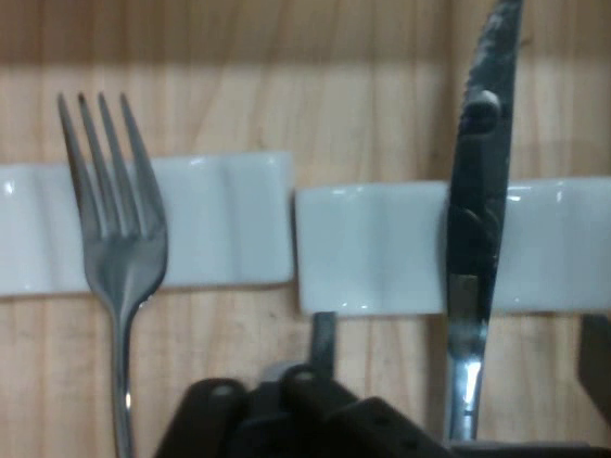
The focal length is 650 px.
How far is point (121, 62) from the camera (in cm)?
23.2
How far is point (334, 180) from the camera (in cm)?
23.2
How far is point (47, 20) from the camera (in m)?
0.23
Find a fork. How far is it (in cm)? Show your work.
Position in the image: (118, 242)
Edges: (90, 288), (163, 277)
Apparent size = sqrt((163 - 90)**2 + (288 - 277)**2) = 74 px
True size ~ 2.4 cm
Distance = focal length * true size / apparent size = 650 * 2.4 / 74 = 21.1 cm
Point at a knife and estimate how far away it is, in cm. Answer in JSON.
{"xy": [478, 223], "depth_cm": 20.8}
